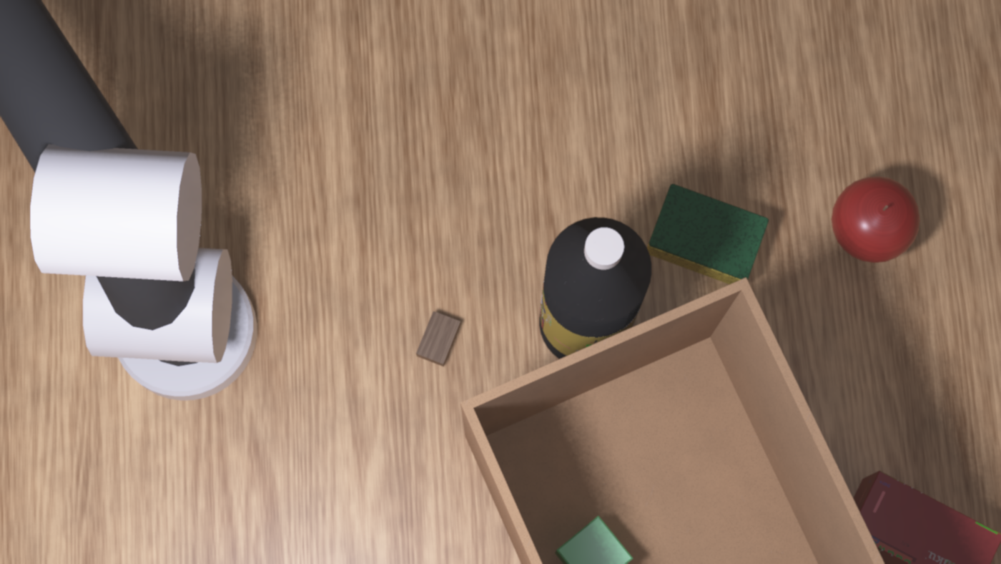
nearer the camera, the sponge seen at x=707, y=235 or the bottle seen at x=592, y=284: the bottle
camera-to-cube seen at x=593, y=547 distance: 1.56 m
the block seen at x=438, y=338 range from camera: 1.64 m
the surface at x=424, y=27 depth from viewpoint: 1.72 m
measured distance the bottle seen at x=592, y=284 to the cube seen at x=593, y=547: 0.29 m
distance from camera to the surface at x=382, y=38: 1.72 m
